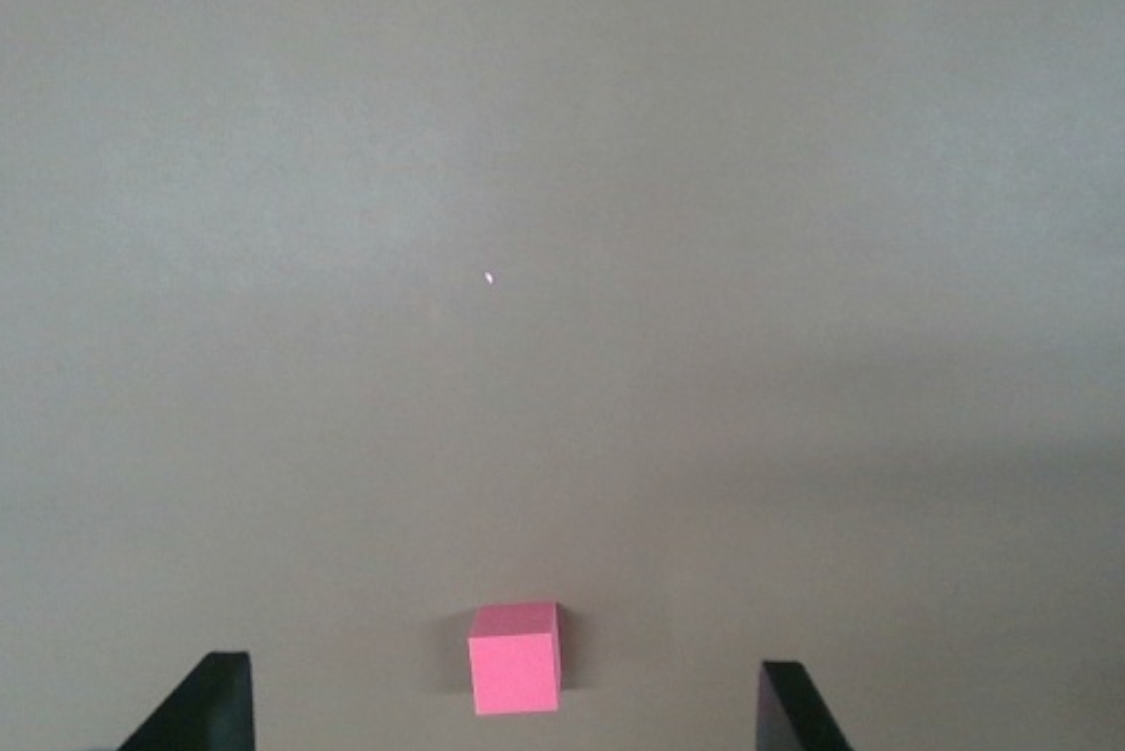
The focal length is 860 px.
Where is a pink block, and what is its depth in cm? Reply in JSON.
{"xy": [517, 674], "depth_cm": 61.7}
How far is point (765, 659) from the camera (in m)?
0.670
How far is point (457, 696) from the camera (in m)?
0.680
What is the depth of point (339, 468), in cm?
65.7
